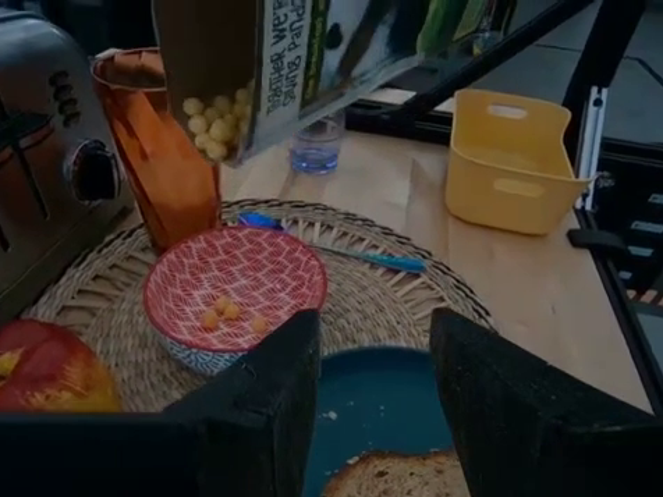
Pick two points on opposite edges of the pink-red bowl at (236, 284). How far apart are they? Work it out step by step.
Real span ~ 11.8 cm
Opposite edges: (159, 332), (303, 243)
Span in pixels = sqrt((303 - 159)**2 + (332 - 243)**2) = 169 px
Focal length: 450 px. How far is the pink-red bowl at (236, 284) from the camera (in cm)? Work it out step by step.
Distance from the camera = focal length * real span / span in pixels = 450 * 11.8 / 169 = 31.4 cm
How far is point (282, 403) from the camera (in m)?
0.065
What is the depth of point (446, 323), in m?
0.096
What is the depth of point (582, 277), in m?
0.446
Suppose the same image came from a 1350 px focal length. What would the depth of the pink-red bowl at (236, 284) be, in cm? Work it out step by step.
Distance from the camera = focal length * real span / span in pixels = 1350 * 11.8 / 169 = 94.3 cm
